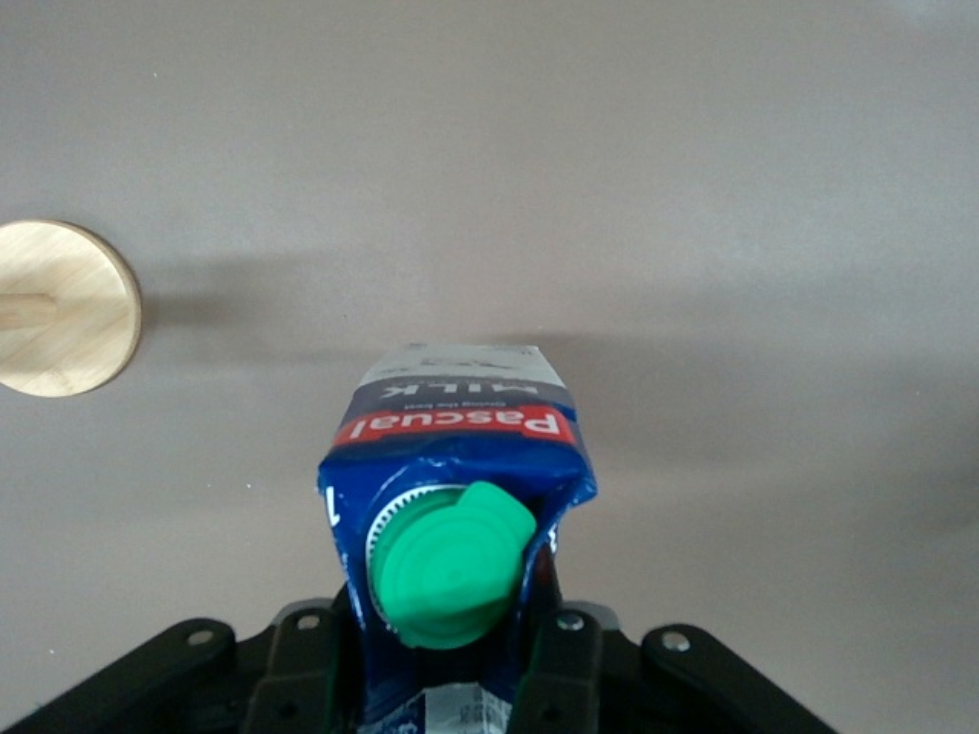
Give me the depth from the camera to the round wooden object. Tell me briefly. Approximately 16.5 inches.
